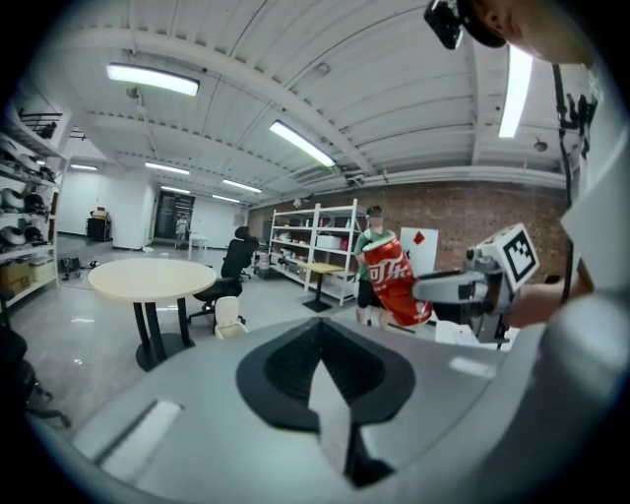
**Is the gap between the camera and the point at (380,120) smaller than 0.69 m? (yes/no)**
No.

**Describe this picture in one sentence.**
A fisheye view of a large workshop-like room with shelves, a round table, a brick wall and a person in a green top, while a gripper with a marker cube on it holds up a red can.

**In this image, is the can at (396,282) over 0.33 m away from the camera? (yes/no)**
No.

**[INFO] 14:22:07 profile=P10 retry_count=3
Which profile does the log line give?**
P10

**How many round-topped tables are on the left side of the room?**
There is one round-topped table.

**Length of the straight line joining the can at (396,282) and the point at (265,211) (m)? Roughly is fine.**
Approximately 6.5 m.

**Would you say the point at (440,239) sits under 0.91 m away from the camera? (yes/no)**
No.

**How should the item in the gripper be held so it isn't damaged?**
Gently, without squeezing its thin sides.

